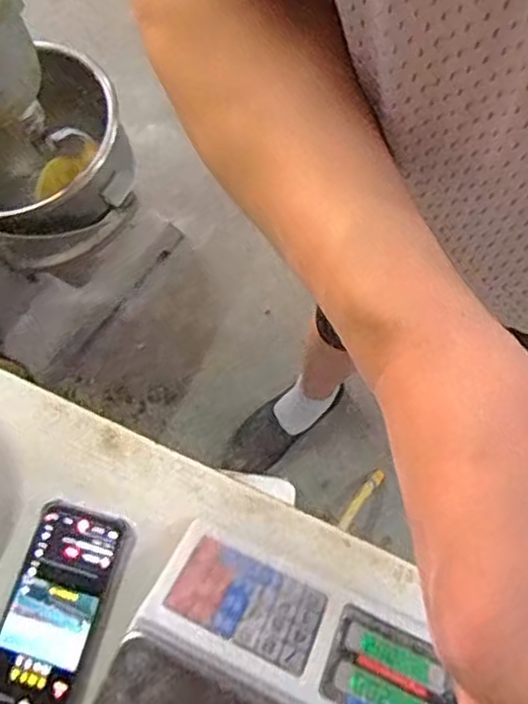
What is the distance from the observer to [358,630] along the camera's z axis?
59.6 centimetres

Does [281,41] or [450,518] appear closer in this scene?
[450,518]

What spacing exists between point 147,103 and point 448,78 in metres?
1.59

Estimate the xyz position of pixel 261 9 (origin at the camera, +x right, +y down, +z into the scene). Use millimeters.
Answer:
(-1, -145, 275)

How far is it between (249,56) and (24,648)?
0.55 meters

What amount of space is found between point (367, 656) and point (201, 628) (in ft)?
0.42

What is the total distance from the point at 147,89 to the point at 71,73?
266mm

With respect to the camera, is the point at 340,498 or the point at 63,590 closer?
the point at 63,590

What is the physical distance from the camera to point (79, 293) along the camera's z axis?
145.4cm

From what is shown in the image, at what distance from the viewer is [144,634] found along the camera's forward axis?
0.55 meters

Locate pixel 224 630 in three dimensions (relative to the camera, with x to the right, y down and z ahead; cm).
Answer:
(-2.7, 19.3, 56.8)

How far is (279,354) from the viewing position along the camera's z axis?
65.90 inches

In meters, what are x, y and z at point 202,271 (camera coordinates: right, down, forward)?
(-0.141, -0.195, 1.624)

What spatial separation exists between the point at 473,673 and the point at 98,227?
1179mm

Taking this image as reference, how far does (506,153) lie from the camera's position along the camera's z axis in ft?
0.86

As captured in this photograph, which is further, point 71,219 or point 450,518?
point 71,219

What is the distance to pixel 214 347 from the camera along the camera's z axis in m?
1.63

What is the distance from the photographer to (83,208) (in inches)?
48.93

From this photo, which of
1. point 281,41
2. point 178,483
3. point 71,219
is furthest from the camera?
point 71,219

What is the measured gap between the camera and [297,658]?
1.855ft

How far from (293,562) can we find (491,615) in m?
0.44

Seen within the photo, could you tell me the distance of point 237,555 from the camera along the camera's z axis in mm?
617

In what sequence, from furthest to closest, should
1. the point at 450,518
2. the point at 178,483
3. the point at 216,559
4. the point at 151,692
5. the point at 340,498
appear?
the point at 340,498
the point at 178,483
the point at 216,559
the point at 151,692
the point at 450,518
